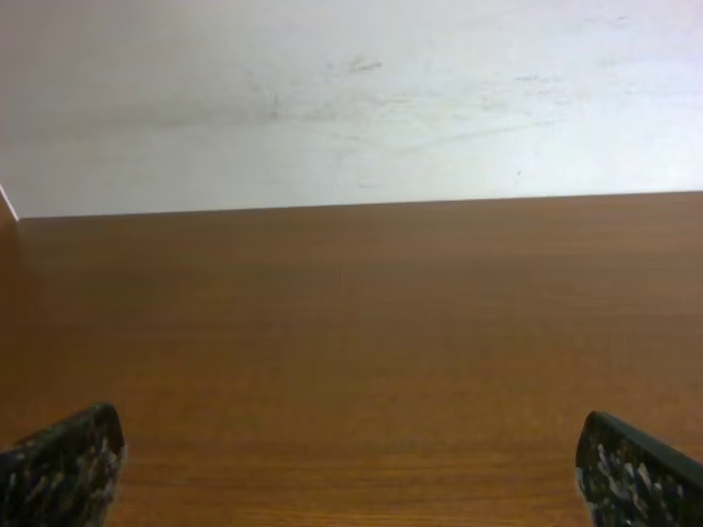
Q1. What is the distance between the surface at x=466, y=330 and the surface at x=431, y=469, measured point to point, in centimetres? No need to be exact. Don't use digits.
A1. fourteen centimetres

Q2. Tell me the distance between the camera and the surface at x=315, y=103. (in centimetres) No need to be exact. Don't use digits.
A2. fifty-seven centimetres

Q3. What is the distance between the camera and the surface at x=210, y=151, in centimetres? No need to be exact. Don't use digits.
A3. sixty-one centimetres

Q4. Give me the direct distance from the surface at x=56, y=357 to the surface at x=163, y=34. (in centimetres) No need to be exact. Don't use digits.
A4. thirty-seven centimetres

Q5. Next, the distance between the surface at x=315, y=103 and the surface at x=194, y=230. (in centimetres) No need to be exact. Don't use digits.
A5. twenty-two centimetres

